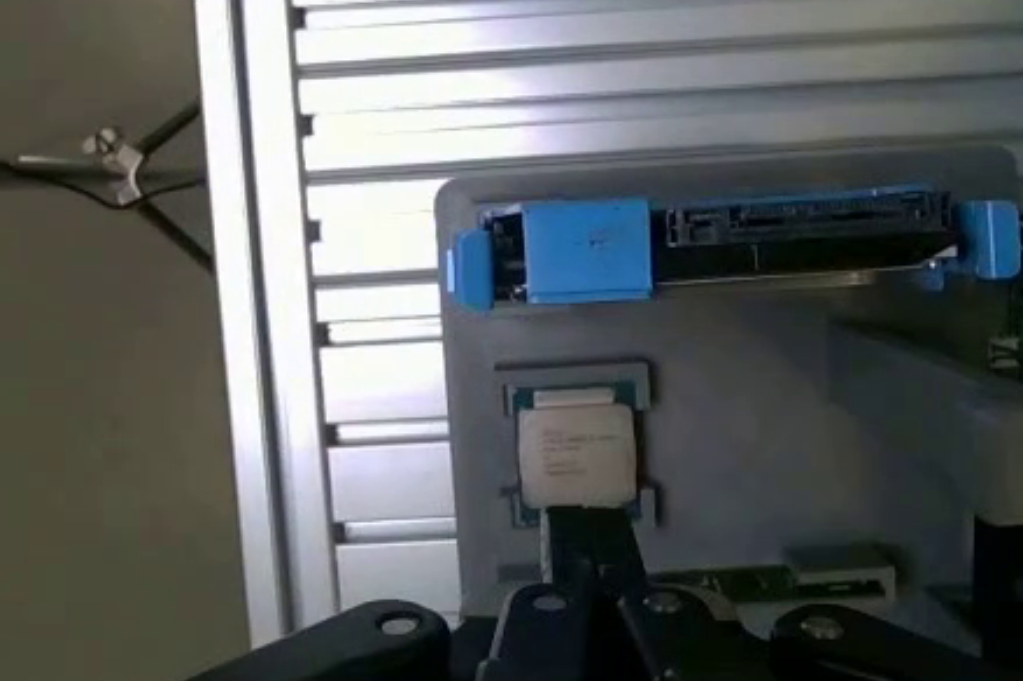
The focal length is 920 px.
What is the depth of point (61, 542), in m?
1.191
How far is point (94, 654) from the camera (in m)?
1.202
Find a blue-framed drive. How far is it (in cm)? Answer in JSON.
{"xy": [541, 253], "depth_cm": 18.2}
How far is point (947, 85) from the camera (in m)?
0.335
